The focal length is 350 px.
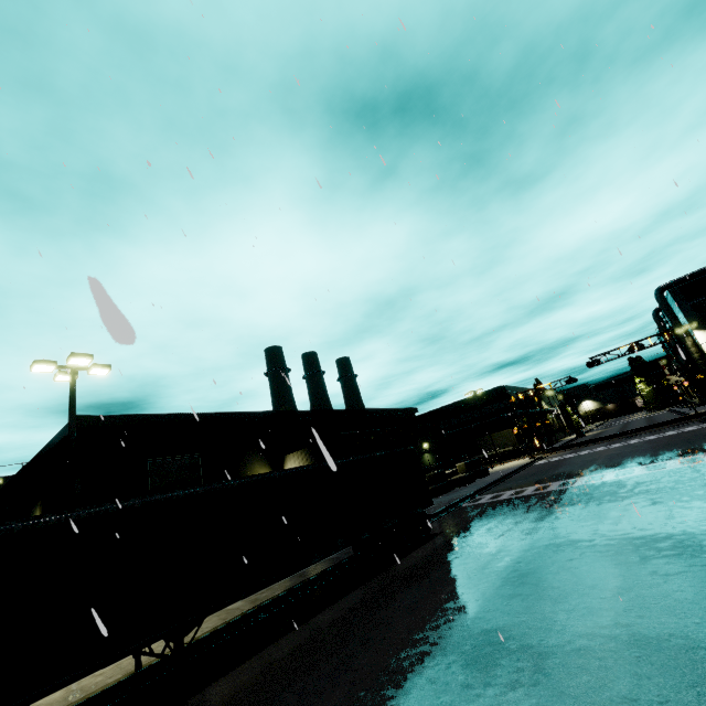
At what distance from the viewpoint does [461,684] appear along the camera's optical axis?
5285 millimetres

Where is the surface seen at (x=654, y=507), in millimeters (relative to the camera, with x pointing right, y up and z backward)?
(9615, -4939, -11250)

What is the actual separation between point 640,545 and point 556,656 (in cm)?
513

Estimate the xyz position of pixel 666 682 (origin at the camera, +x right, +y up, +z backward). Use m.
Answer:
(3.82, -4.00, -4.29)

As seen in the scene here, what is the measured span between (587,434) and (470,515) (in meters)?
67.7

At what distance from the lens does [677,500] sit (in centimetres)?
1140

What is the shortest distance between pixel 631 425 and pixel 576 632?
231ft

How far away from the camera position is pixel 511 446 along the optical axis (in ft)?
164

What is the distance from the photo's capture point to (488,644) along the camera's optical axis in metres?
6.14

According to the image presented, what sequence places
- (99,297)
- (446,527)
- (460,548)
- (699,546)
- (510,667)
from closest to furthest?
(99,297)
(510,667)
(699,546)
(460,548)
(446,527)

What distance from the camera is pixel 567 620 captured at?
6.22 metres

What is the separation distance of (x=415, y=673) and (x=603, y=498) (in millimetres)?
12519

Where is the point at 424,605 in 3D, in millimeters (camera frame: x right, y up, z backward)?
(1731, -6131, -8586)

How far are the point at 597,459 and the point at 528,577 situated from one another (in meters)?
23.8

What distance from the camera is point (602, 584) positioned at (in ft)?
23.6

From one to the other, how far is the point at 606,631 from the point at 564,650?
0.81 m

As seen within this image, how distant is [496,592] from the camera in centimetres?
814

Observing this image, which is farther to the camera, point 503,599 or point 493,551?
point 493,551

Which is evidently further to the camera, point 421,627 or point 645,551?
point 645,551

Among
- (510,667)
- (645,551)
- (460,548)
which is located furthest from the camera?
(460,548)

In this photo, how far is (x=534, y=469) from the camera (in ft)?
106

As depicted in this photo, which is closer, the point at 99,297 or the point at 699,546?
the point at 99,297

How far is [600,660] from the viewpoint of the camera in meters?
4.99
